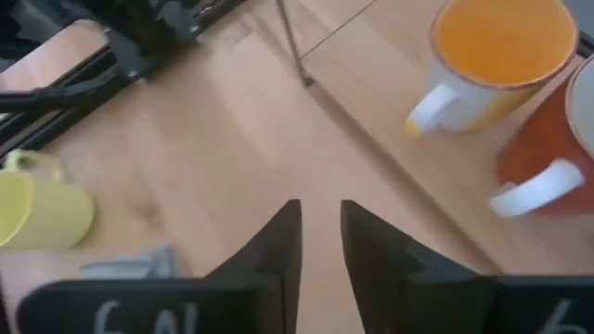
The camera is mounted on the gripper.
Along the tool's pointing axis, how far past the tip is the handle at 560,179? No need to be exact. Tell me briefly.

Approx. 57 millimetres.

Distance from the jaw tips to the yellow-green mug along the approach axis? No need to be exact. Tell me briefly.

That'd be 191 millimetres.

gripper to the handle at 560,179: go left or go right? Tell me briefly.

I'm going with right.

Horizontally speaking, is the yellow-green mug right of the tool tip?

no

